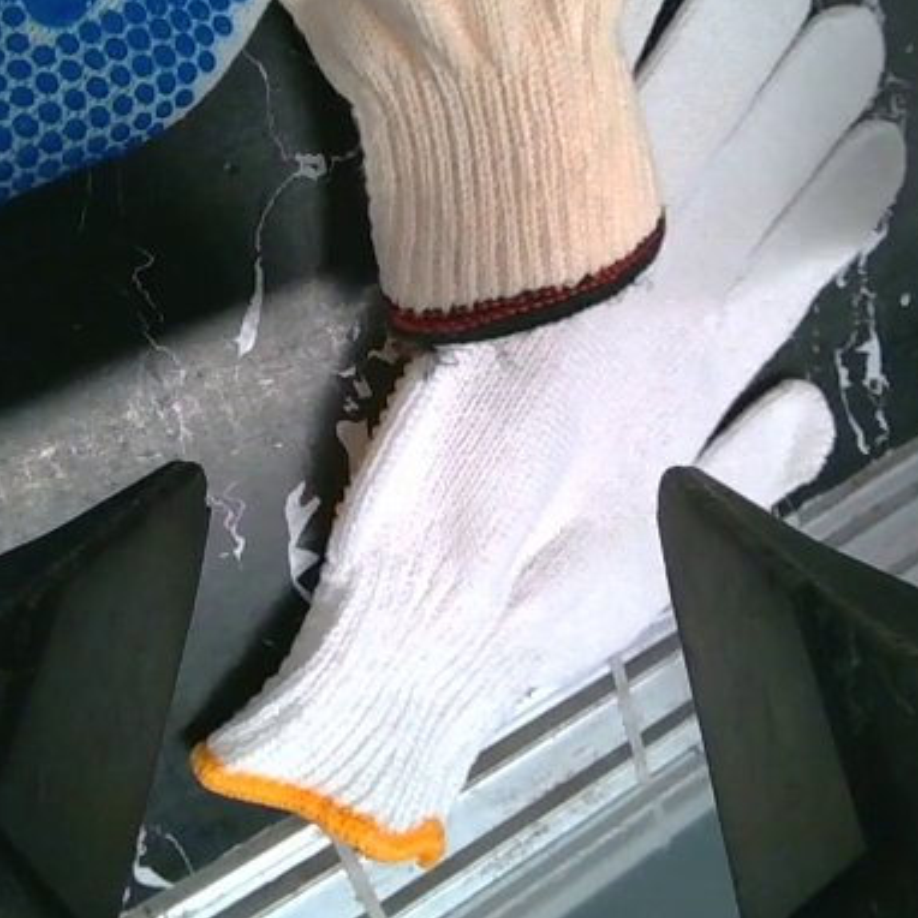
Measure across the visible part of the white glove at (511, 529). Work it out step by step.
Physical size: about 22.2 cm
Edges: (337, 835), (809, 9)
Size in pixels = sqrt((809 - 337)^2 + (835 - 9)^2) = 951 px
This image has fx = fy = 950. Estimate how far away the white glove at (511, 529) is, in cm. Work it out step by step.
Depth = focal length * physical size / size in pixels = 950 * 22.2 / 951 = 22.2 cm
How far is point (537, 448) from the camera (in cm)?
21.3
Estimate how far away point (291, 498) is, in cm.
20.1
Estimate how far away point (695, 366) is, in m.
0.24
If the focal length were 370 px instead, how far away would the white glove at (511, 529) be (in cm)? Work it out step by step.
Depth = focal length * physical size / size in pixels = 370 * 22.2 / 951 = 8.6 cm
